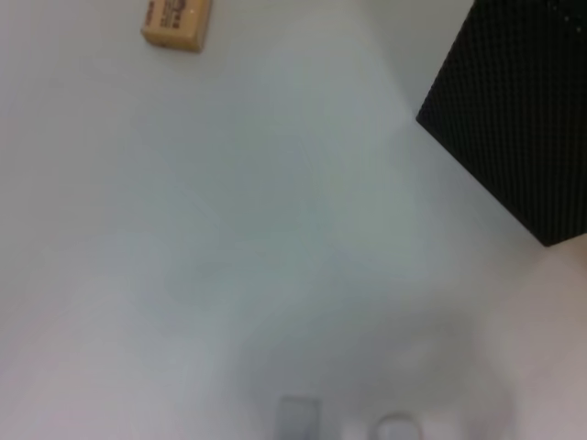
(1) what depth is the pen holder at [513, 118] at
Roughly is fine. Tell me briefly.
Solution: I'd estimate 0.16 m.
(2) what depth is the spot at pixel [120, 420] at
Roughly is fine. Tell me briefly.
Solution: I'd estimate 0.20 m.
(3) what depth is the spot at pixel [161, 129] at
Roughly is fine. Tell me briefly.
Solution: I'd estimate 0.22 m.
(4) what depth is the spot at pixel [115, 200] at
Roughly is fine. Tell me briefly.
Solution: I'd estimate 0.22 m.
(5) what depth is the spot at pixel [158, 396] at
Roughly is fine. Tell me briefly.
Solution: I'd estimate 0.20 m.
